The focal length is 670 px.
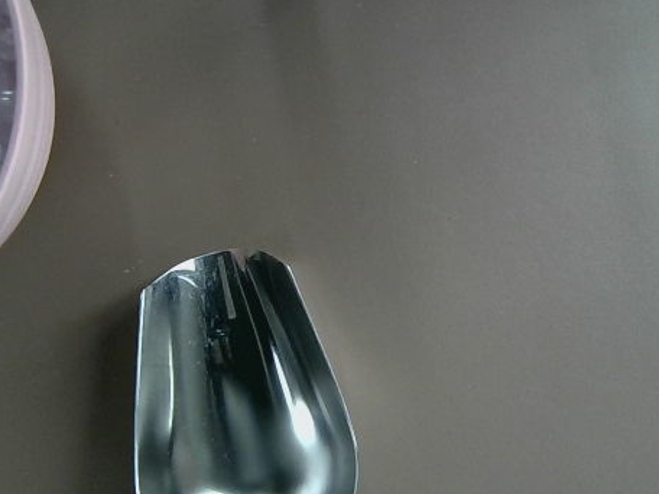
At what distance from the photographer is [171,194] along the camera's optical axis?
0.330m

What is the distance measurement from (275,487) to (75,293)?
135 millimetres

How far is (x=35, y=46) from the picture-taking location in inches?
9.69

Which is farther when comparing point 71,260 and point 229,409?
point 71,260

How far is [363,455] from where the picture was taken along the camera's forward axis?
1.079 feet

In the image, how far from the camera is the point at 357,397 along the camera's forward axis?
329mm

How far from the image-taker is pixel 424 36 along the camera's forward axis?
0.326 meters

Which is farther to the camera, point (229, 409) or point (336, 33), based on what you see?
point (336, 33)

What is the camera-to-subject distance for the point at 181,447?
30.0cm

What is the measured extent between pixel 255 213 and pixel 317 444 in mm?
114

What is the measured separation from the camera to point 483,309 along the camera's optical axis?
32.7cm

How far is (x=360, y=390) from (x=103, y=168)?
16.7 cm

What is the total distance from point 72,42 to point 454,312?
0.748 ft

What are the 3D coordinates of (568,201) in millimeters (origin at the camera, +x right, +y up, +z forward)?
(118, 22, 325)

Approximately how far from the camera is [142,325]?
0.304 meters

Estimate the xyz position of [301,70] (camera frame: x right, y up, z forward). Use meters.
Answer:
(-0.014, 0.086, 0.328)

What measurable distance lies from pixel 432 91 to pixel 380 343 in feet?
0.414

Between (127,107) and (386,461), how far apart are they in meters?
0.215

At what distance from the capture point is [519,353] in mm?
326

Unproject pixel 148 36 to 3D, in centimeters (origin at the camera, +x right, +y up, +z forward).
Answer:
(-8.8, 10.2, 32.9)
